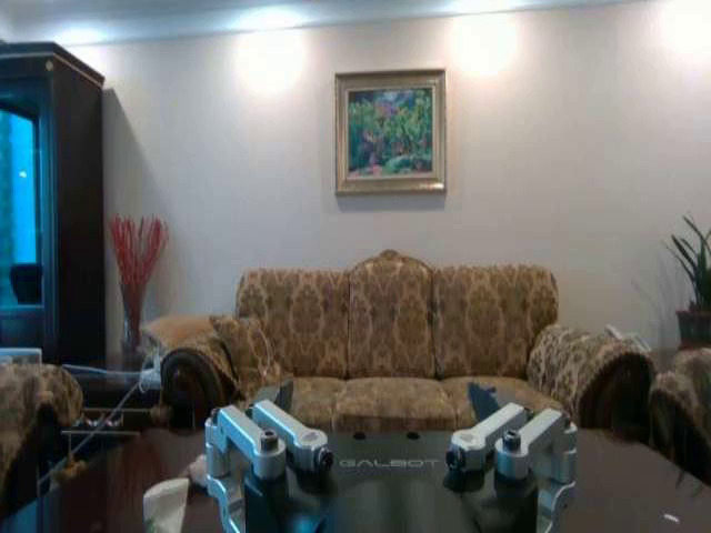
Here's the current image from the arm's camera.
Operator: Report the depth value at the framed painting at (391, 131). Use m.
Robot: 2.58 m.
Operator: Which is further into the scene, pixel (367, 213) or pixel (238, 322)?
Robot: Pixel (367, 213).
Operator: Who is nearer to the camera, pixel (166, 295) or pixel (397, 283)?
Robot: Pixel (397, 283).
